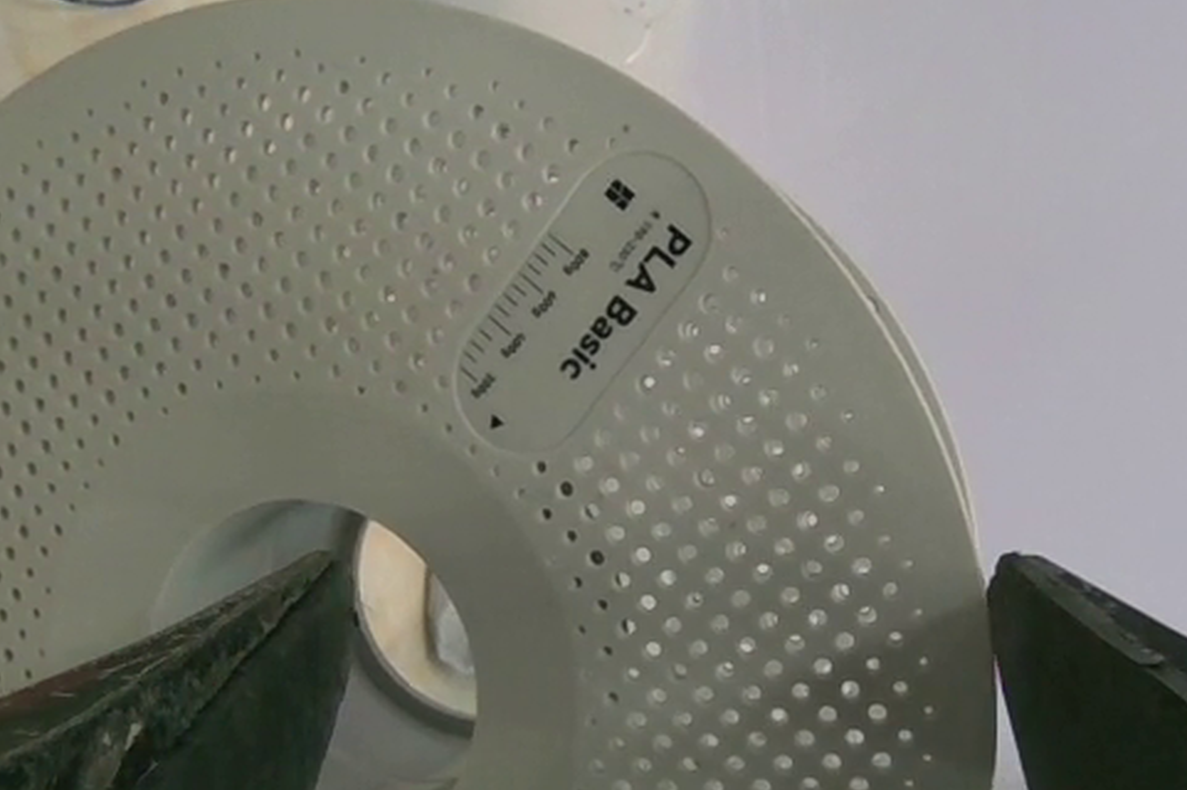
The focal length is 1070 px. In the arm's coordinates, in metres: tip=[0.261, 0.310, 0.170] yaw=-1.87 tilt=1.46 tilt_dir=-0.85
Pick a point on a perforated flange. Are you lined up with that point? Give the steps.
Perforated flange: at (401, 460)
Where the gripper would land if lowered vertically: (60, 560)
Gap right in the picture ≈ -0.009 m (measured in the arm's xy plane; from this camera angle, the point appears right of the landing spot)
Gap up in the picture ≈ 0.015 m
Picture right, in the arm's axes = (cos(yaw), sin(yaw)) = (cos(-1.87), sin(-1.87)) = (-0.295, -0.956)
Picture up, in the arm's axes = (-sin(yaw), cos(yaw)) = (0.956, -0.295)
Move = gap right × picture right + gap up × picture up = -0.009 × (-0.295, -0.956) + 0.015 × (0.956, -0.295) = (0.017, 0.004) m
Goal = tip + move = (0.261, 0.310) + (0.017, 0.004) = (0.278, 0.314) m
Distance to move = √(0.017² + 0.004²) = 0.017 m
Lined up (within 0.02 m)? 0.017 < 0.02, so yes
